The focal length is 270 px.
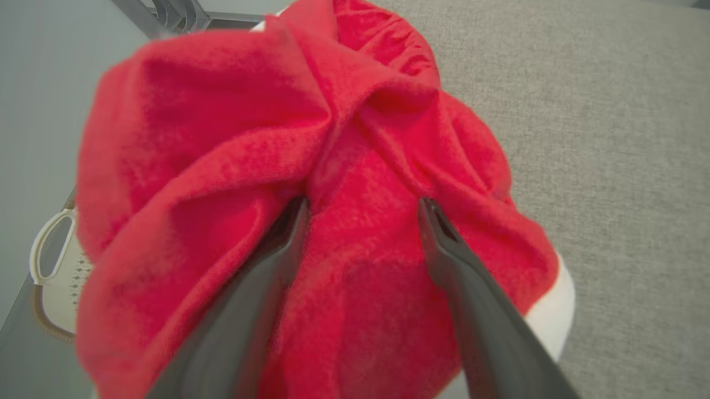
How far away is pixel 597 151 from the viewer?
0.129m

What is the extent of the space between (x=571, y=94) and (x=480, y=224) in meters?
0.103

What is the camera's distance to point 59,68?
1.477 feet

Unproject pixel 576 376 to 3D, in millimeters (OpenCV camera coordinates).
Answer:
(87, 73, 100)

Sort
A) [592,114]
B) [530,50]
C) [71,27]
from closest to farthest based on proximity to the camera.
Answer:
1. [592,114]
2. [530,50]
3. [71,27]

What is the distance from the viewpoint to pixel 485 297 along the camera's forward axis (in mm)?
66

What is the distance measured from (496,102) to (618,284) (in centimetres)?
10.1

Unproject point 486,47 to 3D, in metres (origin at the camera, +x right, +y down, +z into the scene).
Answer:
(0.081, -0.087, 0.162)

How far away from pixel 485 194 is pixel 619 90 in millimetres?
115

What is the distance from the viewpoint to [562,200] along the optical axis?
0.403 ft

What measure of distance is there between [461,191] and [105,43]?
28.14 inches

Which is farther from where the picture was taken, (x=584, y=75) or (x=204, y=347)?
(x=584, y=75)

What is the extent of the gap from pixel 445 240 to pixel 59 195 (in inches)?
29.37

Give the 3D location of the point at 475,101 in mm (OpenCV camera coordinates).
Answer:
(67, -50, 149)

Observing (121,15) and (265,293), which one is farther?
(121,15)

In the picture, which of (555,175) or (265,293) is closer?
(265,293)

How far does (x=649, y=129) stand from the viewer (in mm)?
128

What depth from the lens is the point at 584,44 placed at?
0.504 ft

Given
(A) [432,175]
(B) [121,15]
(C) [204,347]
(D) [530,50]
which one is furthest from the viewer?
(B) [121,15]

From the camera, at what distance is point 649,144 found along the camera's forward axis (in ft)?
0.413

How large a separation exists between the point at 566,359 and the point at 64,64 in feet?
2.489

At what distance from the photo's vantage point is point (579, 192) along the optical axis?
12.3cm

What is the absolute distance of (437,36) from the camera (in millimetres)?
171
